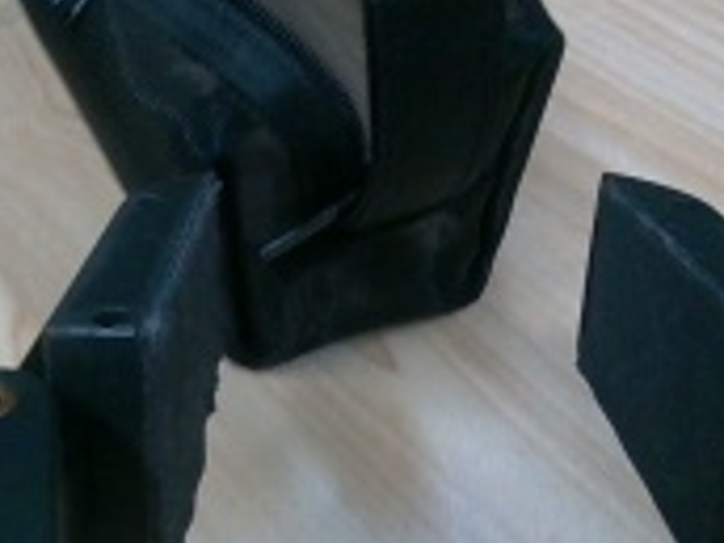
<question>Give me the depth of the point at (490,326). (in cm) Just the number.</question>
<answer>18.4</answer>
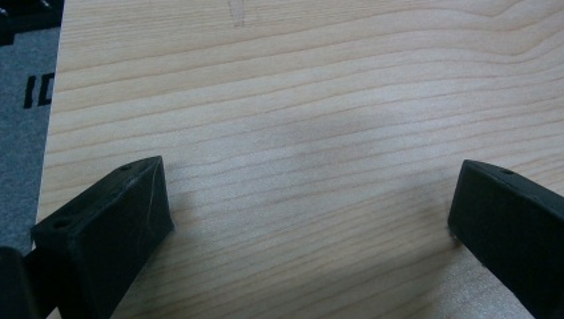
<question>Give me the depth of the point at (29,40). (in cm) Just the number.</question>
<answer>97.0</answer>
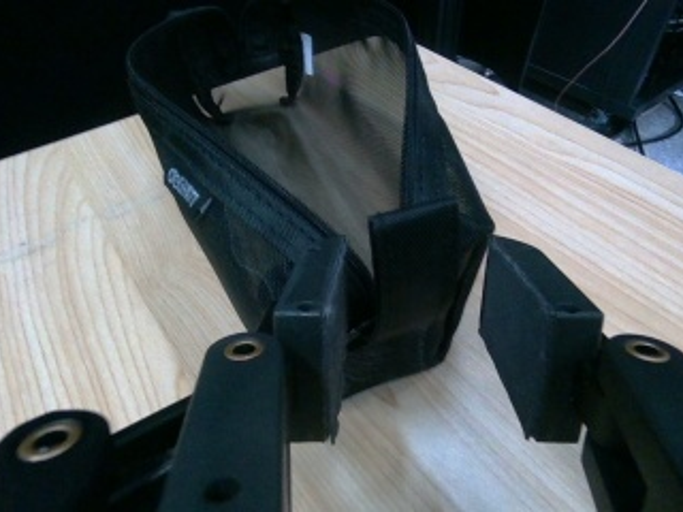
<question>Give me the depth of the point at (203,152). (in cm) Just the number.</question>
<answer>11.0</answer>
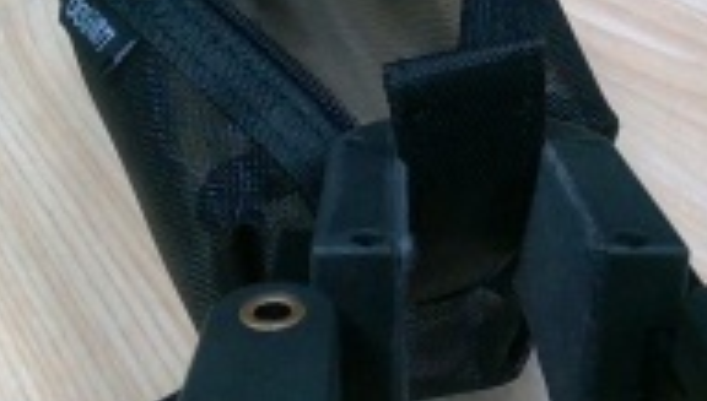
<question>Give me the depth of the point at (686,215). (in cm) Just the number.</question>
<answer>19.7</answer>
